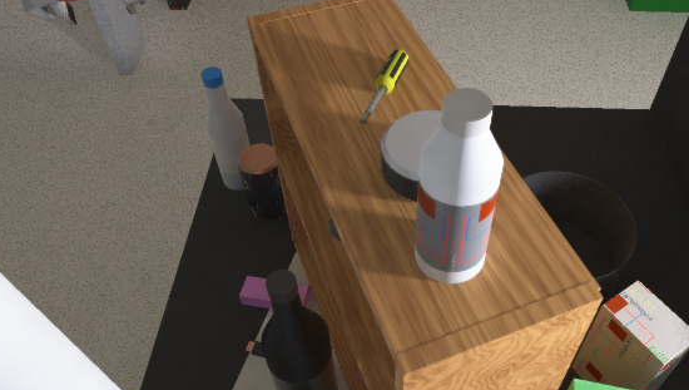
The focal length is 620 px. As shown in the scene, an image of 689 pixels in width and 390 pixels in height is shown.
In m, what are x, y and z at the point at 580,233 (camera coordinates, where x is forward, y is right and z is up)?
(0.994, 0.387, -0.064)

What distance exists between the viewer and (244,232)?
1044 millimetres

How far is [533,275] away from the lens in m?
0.47

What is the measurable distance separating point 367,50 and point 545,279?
12.45 inches

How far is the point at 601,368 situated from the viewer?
78.3 cm

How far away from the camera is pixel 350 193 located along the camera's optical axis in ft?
1.74

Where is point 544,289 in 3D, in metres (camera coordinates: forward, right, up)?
(0.456, 0.150, -0.071)

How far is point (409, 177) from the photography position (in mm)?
495

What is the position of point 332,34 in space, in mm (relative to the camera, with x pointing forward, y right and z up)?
(677, -12, 173)

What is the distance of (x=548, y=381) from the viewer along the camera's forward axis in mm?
546

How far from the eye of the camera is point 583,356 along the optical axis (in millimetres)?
812

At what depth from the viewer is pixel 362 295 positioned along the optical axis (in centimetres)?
69.8

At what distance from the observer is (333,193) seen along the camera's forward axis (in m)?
0.53
